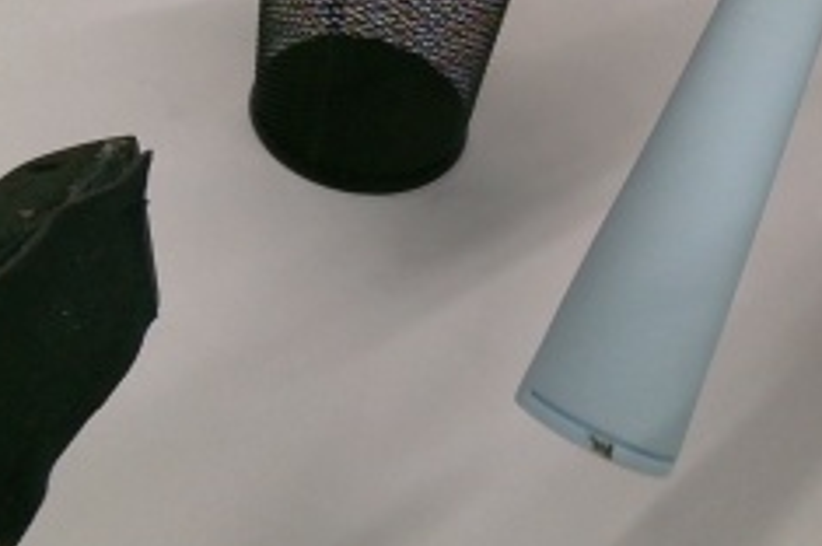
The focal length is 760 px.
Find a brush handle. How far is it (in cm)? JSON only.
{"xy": [617, 365], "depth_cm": 12.7}
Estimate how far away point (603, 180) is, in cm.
30.7
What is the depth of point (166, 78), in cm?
28.5
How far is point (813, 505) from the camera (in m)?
0.228
